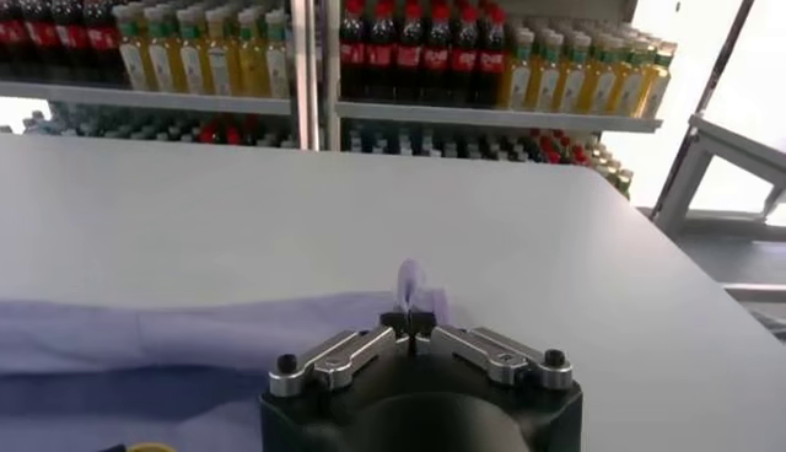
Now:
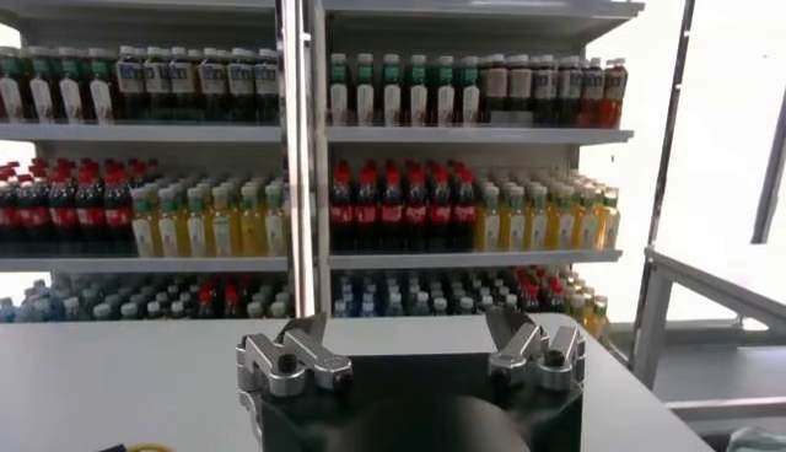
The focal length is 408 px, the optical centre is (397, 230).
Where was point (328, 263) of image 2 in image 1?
[336, 110]
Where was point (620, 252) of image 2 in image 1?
[660, 122]
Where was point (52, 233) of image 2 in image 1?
[35, 54]
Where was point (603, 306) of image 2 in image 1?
[627, 181]
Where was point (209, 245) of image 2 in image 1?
[206, 80]
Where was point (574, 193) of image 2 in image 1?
[622, 47]
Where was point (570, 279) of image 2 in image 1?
[596, 152]
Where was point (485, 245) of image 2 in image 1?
[510, 102]
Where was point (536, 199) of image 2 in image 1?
[575, 51]
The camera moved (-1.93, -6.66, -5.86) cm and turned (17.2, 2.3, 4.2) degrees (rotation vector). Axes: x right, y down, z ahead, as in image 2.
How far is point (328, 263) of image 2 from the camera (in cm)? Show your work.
Same point in image 1: (336, 110)
Lens distortion: small
Without the rotation = (336, 110) rotated by (-17.2, -2.3, -4.2) degrees = (318, 240)
Disparity in y = 240 − 263 = -23 px
Pixels from centre = 240 − 230 = 10 px
Depth = (focal length × move down − pixels from centre × move ahead) / disparity = (408 × (-6.66) − 10 × (-5.86)) / (-23) = (-2717.28 − (-58.6)) / (-23) = -2658.68 / (-23) = 115.6 cm
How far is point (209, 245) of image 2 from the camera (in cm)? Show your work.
Same point in image 1: (206, 80)
Lens distortion: small
Without the rotation = (206, 80) rotated by (-17.2, -2.3, -4.2) degrees = (191, 221)
Disparity in y = 221 − 245 = -24 px
Pixels from centre = 221 − 230 = -9 px
Depth = (focal length × move down − pixels from centre × move ahead) / disparity = (408 × (-6.66) − (-9) × (-5.86)) / (-24) = (-2717.28 − 52.74) / (-24) = -2770.02 / (-24) = 115.4 cm
